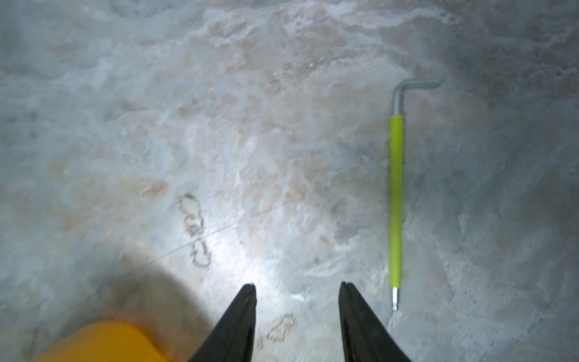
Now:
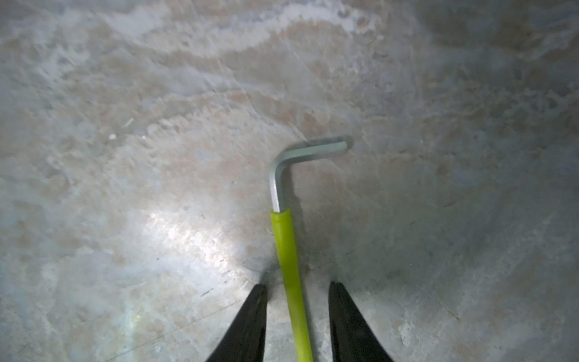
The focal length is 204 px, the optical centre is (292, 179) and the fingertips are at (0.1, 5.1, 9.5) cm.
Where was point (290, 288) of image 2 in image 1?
[394, 171]
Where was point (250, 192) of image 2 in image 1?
[378, 106]
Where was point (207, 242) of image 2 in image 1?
[347, 134]
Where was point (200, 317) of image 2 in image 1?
[331, 187]
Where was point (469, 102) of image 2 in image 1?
[509, 67]
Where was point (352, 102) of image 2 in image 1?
[443, 60]
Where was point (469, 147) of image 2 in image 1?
[509, 94]
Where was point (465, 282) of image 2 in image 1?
[505, 186]
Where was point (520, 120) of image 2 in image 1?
[539, 81]
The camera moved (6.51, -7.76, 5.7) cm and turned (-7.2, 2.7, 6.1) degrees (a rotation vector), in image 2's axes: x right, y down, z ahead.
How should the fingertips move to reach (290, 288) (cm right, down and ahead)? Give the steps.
Match in image 1: (394, 171)
Lens distortion: small
Corrected for the turn = (394, 171) rotated by (7.2, -2.7, -6.1) degrees = (381, 135)
Parallax in y = 135 − 288 = -153 px
Pixels from centre = 135 − 179 = -44 px
Depth = (focal length × move down − pixels from centre × move ahead) / parallax = (204 × (-7.76) − (-44) × 5.7) / (-153) = (-1583.04 − (-250.8)) / (-153) = -1332.24 / (-153) = 8.7 cm
Right of the camera ≈ -0.1 cm
Down from the camera ≈ 4.3 cm
Offset = (right, down, depth) − fingertips = (-0.1, 4.3, 8.7) − (0.1, 5.1, 9.5) = (-0.2, -0.8, -0.8) cm
Would closing now pinch that exact spot? maybe
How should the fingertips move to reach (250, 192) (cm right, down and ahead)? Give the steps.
Match in image 1: (378, 106)
Lens distortion: small, but non-square pixels can throw off triangulation
Depth by eye ≈ 8.3 cm
Right of the camera = (x − centre x) × depth / focal length = (250 − 292) × 8.3 / 204 = -1.7 cm
Down from the camera = (y − centre y) × depth / focal length = (192 − 179) × 8.3 / 204 = 0.5 cm
Offset = (right, down, depth) − fingertips = (-1.7, 0.5, 8.3) − (0.1, 5.1, 9.5) = (-1.8, -4.6, -1.2) cm
Would closing now pinch that exact spot? no
